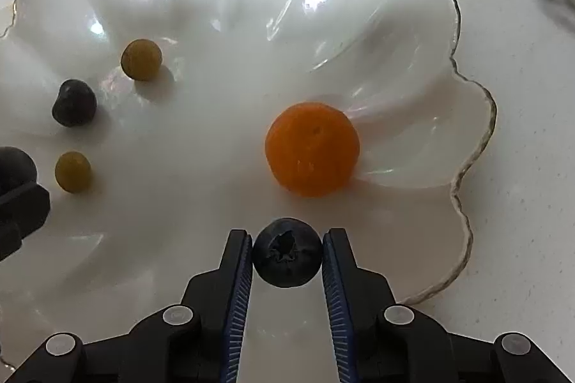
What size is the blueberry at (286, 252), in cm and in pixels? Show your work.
Actual span ~ 2.1 cm
Edges: (263, 229), (312, 277)
Span in the image = sqrt((312 - 263)**2 + (277 - 229)**2) = 69 px
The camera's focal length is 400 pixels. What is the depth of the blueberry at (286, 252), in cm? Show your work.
Distance = focal length * actual span / span in the image = 400 * 2.1 / 69 = 12.2 cm
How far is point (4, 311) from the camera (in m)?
0.128
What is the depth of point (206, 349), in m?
0.072
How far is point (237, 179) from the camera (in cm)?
20.9
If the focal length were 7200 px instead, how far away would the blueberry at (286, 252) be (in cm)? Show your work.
Distance = focal length * actual span / span in the image = 7200 * 2.1 / 69 = 219.1 cm
